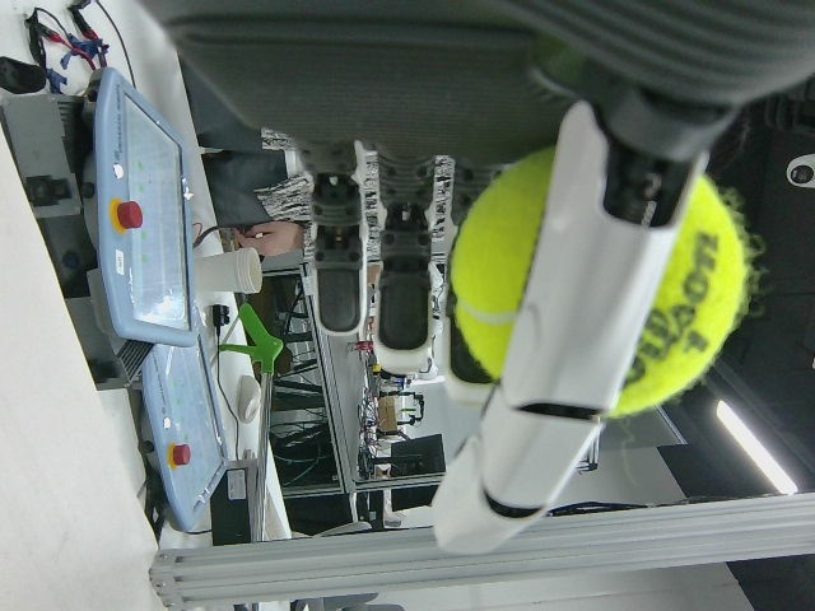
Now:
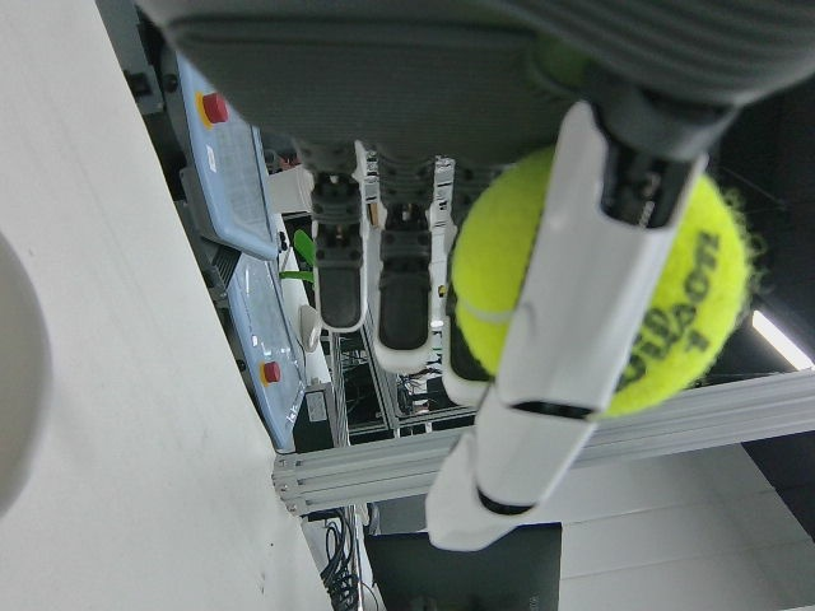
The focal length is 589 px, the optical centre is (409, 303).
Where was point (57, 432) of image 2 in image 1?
out of view
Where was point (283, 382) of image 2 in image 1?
[197, 463]
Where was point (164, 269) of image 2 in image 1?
[42, 375]
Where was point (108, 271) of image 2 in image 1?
out of view
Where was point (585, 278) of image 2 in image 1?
moved
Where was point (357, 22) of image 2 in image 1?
on the gripper
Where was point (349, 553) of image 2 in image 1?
out of view
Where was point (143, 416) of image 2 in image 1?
out of view
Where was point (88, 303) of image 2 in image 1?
out of view
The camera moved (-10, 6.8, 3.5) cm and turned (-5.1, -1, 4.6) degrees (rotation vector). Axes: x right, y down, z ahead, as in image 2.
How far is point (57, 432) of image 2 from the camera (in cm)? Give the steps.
In image 1: out of view, so can't triangulate
Depth ≈ 31.0 cm
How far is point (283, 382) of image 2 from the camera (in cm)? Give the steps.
In image 1: (197, 463)
Lens distortion: small
Without the rotation = (197, 463) rotated by (5.1, 1, -4.6) degrees = (224, 423)
Parallax in x = 224 − 283 = -59 px
Pixels from centre = 224 − 409 = -185 px
Depth = (focal length × move right − pixels from centre × move ahead) / parallax = (589 × (-10) − (-185) × 3.5) / (-59) = (-5890 − (-647.5)) / (-59) = -5242.5 / (-59) = 88.9 cm
